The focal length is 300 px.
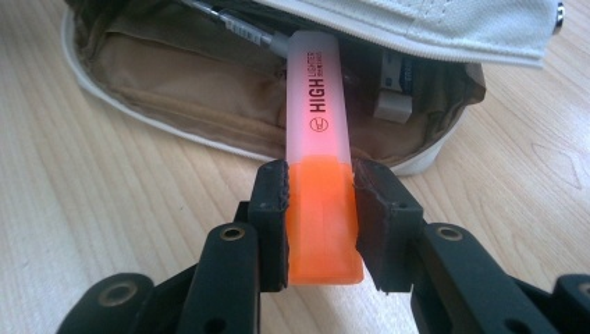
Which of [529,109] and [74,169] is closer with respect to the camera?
[74,169]

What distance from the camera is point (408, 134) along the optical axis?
15.7 cm

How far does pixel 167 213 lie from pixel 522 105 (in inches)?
8.13

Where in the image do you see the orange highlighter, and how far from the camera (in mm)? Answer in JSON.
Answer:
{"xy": [320, 167], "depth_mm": 90}

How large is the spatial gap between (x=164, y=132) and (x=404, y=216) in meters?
0.137

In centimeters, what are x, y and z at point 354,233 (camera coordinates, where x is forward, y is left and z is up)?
(8.2, -1.6, -1.8)

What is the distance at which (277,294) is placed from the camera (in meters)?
0.131

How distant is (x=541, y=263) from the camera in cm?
13.9

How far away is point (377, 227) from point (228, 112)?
0.113m

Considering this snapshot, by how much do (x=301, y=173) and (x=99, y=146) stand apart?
4.97 inches

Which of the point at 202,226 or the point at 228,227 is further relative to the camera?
the point at 202,226

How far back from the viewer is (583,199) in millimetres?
153

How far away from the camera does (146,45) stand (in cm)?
18.0

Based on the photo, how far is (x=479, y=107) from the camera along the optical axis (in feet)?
0.574

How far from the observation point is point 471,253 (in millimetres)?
61

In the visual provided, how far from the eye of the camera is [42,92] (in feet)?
0.565

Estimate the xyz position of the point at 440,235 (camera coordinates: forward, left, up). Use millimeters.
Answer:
(67, -32, -15)

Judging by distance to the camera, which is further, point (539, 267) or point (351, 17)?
point (539, 267)
